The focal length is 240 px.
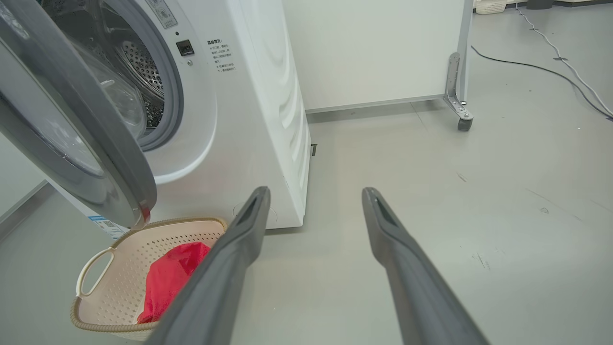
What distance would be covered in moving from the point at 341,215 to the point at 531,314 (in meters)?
0.400

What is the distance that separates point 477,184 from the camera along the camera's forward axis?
619 mm

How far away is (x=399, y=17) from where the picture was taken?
0.743m

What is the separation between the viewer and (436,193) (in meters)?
0.623

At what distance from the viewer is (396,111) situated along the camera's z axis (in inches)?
39.70

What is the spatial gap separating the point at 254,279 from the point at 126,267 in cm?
28.0

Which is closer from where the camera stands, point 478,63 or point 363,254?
point 363,254

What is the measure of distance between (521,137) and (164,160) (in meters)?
1.014

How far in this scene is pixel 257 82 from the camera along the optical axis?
368mm

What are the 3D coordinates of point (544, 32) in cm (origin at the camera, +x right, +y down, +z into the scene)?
(158.2, -92.0, 144.9)

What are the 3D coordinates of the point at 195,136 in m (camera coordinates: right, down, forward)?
(-0.206, -0.066, 0.442)

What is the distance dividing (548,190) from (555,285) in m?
0.268

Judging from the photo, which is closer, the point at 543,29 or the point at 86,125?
the point at 86,125

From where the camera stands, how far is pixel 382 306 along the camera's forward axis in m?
0.434

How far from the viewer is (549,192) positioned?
555 mm

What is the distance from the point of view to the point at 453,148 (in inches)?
29.72

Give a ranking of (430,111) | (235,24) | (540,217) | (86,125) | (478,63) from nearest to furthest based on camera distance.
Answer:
(86,125), (235,24), (540,217), (430,111), (478,63)
